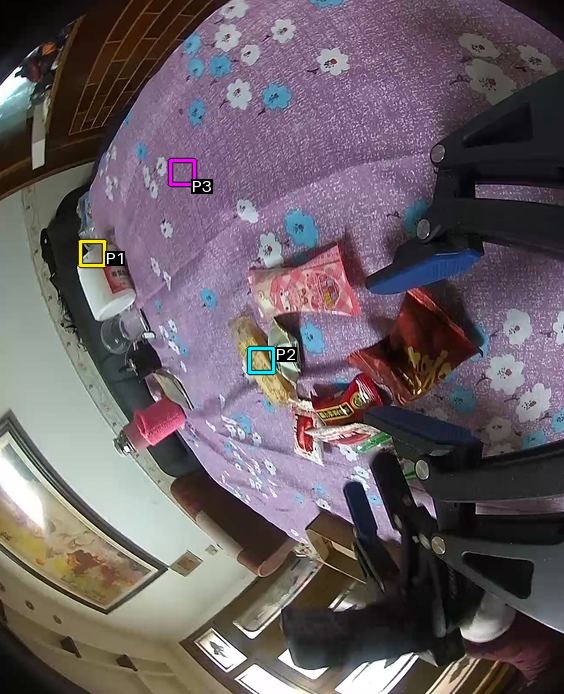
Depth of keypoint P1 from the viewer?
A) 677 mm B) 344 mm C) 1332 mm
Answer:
B) 344 mm
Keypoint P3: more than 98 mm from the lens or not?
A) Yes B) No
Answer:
A) Yes
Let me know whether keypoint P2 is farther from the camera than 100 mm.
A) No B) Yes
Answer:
B) Yes
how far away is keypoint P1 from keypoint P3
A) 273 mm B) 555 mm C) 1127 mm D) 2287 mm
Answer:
A) 273 mm
